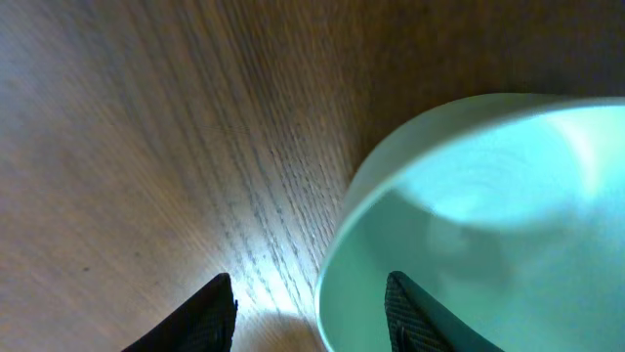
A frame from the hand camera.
(1) How far away does point (122, 93) sit from the point where this was shot, in mm? No need to be exact. Tell me briefly.
Solution: The scene depth at point (122, 93) is 110 mm.
(2) Guess how far point (490, 27) is from the lens. (in mm) No need to be exact. Use a full sentence.
Solution: In this image, the depth of point (490, 27) is roughly 96 mm.
(3) Which is farther away in this picture, point (274, 125) or point (214, 230)? Use a full sentence.
Solution: Of point (274, 125) and point (214, 230), the one with the larger depth is point (214, 230).
(4) What depth does the camera see point (327, 176) at, in mm? No need to be exact. Tell me briefly.
Solution: From the lens, point (327, 176) is about 124 mm away.
